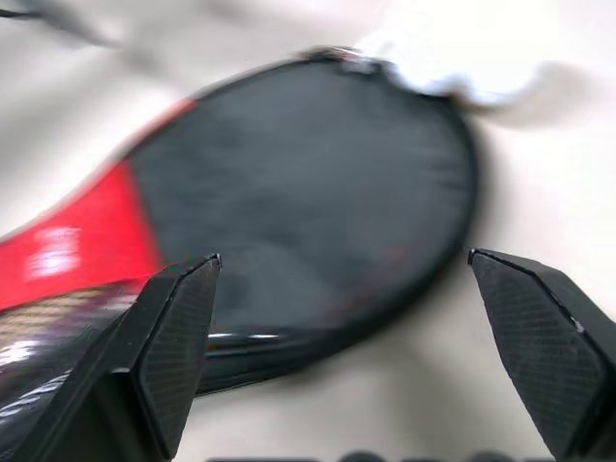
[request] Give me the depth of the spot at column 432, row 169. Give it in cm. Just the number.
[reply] 17.4
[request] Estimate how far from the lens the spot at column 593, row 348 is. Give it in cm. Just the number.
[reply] 6.1
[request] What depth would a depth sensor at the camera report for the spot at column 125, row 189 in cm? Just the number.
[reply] 20.2
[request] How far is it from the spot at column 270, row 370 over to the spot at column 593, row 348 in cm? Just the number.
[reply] 10.2
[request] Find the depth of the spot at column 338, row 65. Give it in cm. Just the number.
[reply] 22.2
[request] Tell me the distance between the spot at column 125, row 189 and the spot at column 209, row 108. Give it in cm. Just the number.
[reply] 6.9
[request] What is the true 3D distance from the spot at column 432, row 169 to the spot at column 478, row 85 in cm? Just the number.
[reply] 6.7
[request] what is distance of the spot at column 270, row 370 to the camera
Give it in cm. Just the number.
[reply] 13.7
